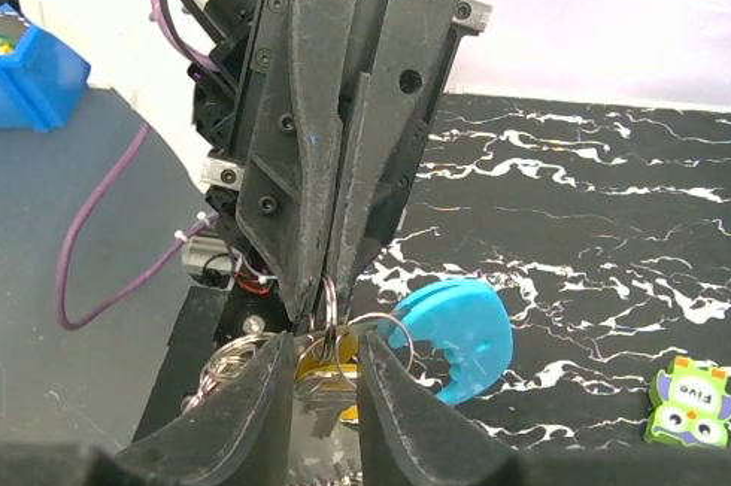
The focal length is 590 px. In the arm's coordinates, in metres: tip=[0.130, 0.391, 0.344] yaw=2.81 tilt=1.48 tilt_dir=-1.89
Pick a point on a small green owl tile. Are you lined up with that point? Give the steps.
Small green owl tile: at (686, 406)
Spot straight below the gripper: (324, 347)
Error right in the picture ≈ 0.226 m
Error up in the picture ≈ 0.094 m (measured parallel to the ground, though from here the point appears below the landing spot)
Picture right, in the arm's axes = (cos(yaw), sin(yaw)) = (cos(2.81), sin(2.81)) = (-0.946, 0.326)
Picture up, in the arm's axes = (-sin(yaw), cos(yaw)) = (-0.326, -0.946)
Move = error right × picture right + error up × picture up = 0.226 × (-0.946, 0.326) + 0.094 × (-0.326, -0.946) = (-0.244, -0.015) m
New position = tip + move = (0.130, 0.391) + (-0.244, -0.015) = (-0.114, 0.376) m
Distance to move = √((-0.244)² + (-0.015)²) = 0.244 m
Lined up (within 0.02 m)? 0.244 ≥ 0.02, so no
